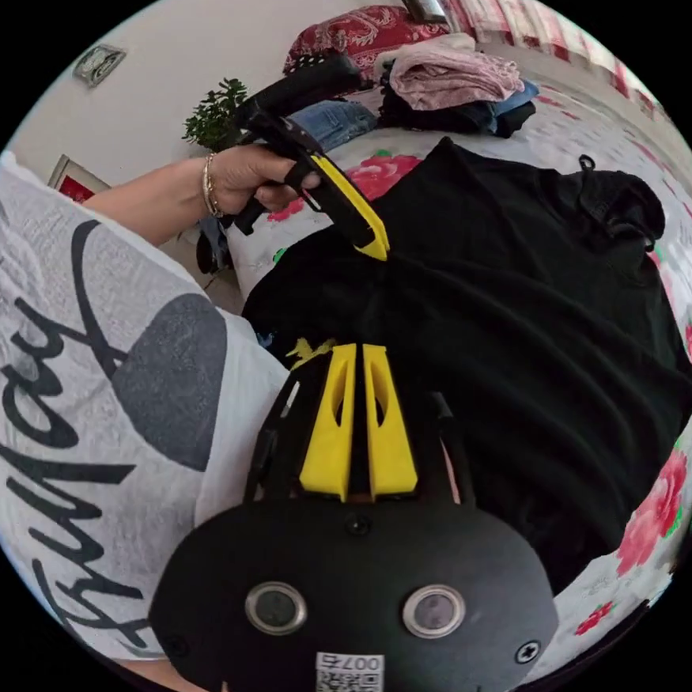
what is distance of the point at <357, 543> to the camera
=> about 39 mm
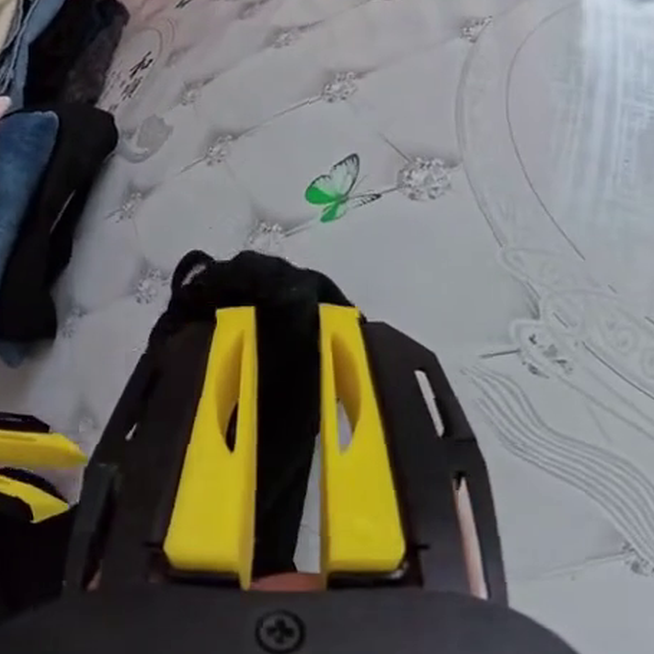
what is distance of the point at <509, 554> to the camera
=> about 208 mm
